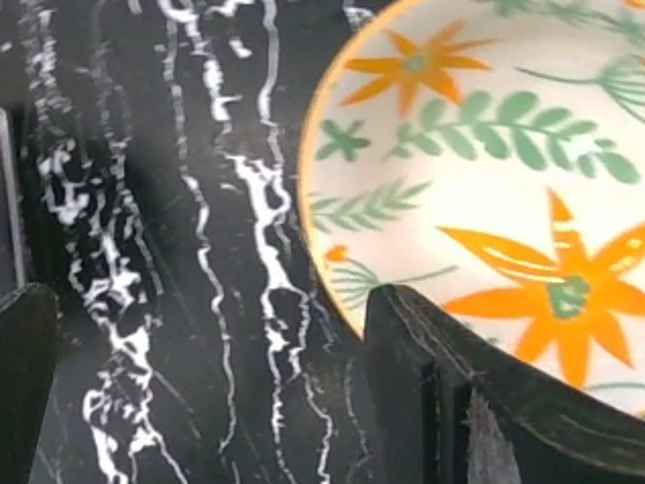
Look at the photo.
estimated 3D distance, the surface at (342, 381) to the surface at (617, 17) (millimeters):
206
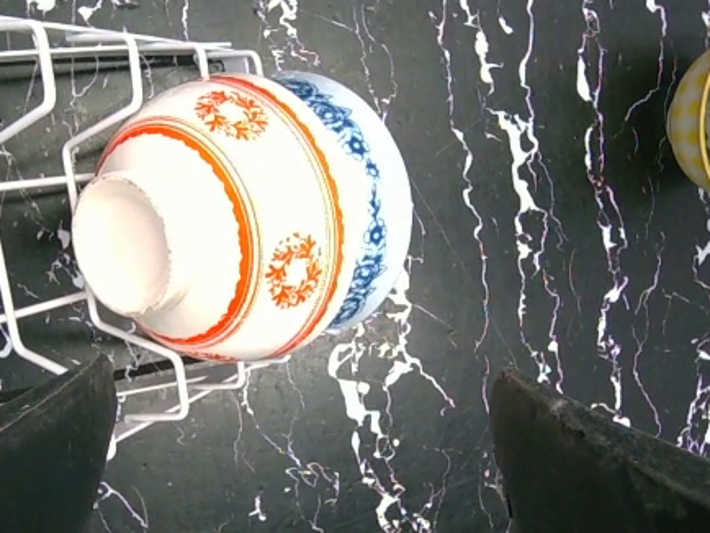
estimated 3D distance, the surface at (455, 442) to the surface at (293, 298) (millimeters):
231
